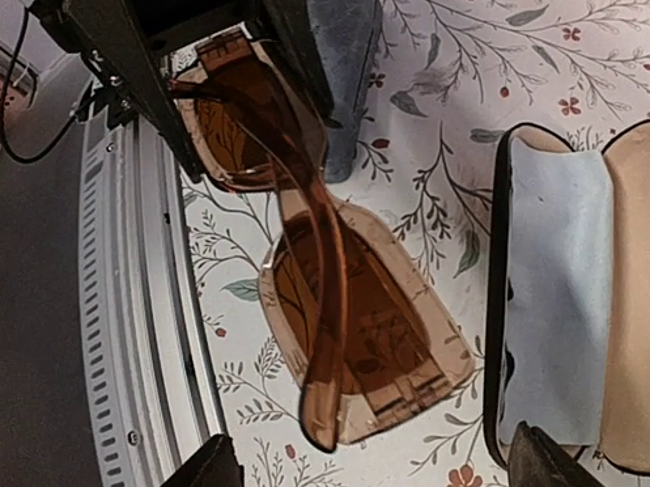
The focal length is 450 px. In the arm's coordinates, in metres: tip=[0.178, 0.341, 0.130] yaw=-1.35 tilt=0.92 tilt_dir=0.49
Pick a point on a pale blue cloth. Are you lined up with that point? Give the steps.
Pale blue cloth: at (564, 198)
Going straight down, the gripper lands at: (460, 434)
Offset right in the picture ≈ 0.063 m
Offset up in the picture ≈ 0.104 m
Picture right, in the arm's axes = (cos(yaw), sin(yaw)) = (cos(-1.35), sin(-1.35)) = (0.219, -0.976)
Picture up, in the arm's axes = (-sin(yaw), cos(yaw)) = (0.976, 0.219)
Move = offset right × picture right + offset up × picture up = 0.063 × (0.219, -0.976) + 0.104 × (0.976, 0.219) = (0.115, -0.039) m
Goal = tip + move = (0.178, 0.341) + (0.115, -0.039) = (0.293, 0.302) m
Length of the move = √(0.115² + (-0.039)²) = 0.121 m
Lined up (within 0.02 m)? 0.121 ≥ 0.02, so no
